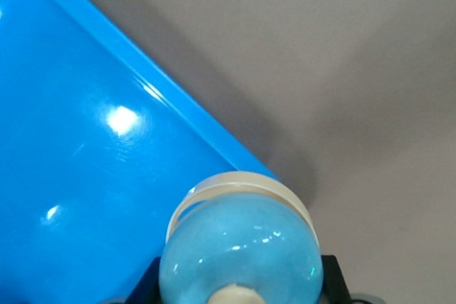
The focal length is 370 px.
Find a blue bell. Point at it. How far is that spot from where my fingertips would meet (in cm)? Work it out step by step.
Where the fingertips would meet: at (244, 271), depth ~ 16.4 cm
Blue bell: at (242, 274), depth ~ 11.2 cm
Forward = object depth - fingertip depth = 11.2 - 16.4 = -5.2 cm
Right of the fingertips ~ 0.3 cm
Down from the fingertips ~ -1.8 cm
Distance = sqrt(forward**2 + right**2 + down**2) = sqrt((-5.2)**2 + 0.3**2 + (-1.8)**2) = 5.5 cm
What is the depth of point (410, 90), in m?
0.235
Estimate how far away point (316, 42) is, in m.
0.232
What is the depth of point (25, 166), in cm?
26.8
